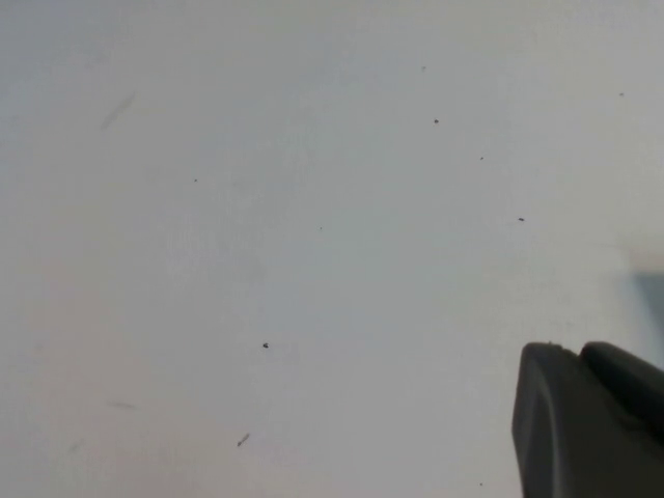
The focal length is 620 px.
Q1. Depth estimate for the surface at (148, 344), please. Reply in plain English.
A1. The camera is separated from the surface at (148, 344) by 28.4 centimeters.

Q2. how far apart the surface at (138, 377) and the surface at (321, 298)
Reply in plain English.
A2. The straight-line distance between the surface at (138, 377) and the surface at (321, 298) is 8.8 centimeters.

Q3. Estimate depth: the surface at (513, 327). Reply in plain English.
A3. From the viewpoint of this photo, the surface at (513, 327) is 28.0 centimeters away.

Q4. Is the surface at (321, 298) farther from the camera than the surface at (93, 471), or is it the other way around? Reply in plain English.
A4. As for the surface at (321, 298) and the surface at (93, 471), the farther away is the surface at (321, 298).

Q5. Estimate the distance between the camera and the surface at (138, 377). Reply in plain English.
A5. Seen from the camera, the surface at (138, 377) lies at a depth of 27.4 centimeters.

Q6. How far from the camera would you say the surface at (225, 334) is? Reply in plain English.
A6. The surface at (225, 334) appears at a camera distance of 28.5 centimeters.

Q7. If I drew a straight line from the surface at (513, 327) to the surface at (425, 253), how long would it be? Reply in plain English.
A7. Measured point to point, the surface at (513, 327) and the surface at (425, 253) are 5.4 centimeters apart.

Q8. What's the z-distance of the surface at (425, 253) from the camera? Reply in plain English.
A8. The surface at (425, 253) appears at a camera distance of 30.6 centimeters.

